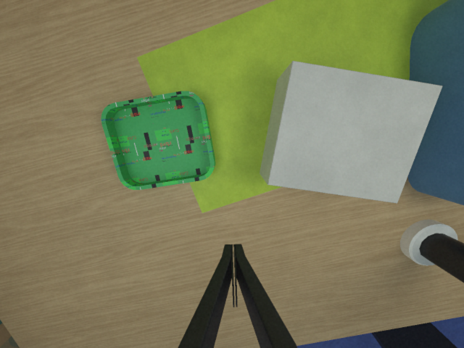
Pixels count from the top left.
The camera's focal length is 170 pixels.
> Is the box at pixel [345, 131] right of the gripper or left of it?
right
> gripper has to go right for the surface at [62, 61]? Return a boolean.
false
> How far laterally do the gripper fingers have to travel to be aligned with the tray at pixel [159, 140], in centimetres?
left: 12.4 cm
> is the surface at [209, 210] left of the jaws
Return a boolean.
true
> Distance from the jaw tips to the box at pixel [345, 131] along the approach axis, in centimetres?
around 9.4 cm
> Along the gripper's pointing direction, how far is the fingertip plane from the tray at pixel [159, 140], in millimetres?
around 171 mm
